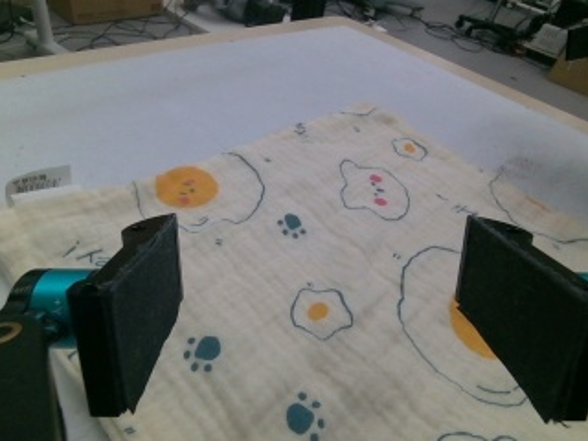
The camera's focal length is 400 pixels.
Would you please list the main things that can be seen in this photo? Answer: There is a patterned cloth with a label on a white table, the gripper's two black jaws, and cables and boxes on the floor behind.
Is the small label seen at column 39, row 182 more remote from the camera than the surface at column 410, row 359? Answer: yes
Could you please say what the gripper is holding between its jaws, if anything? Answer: Nothing, it's empty.
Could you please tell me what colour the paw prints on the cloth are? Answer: The paw prints on the cloth are dark blue-teal.
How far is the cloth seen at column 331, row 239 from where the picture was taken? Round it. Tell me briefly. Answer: 22 centimeters, roughly.
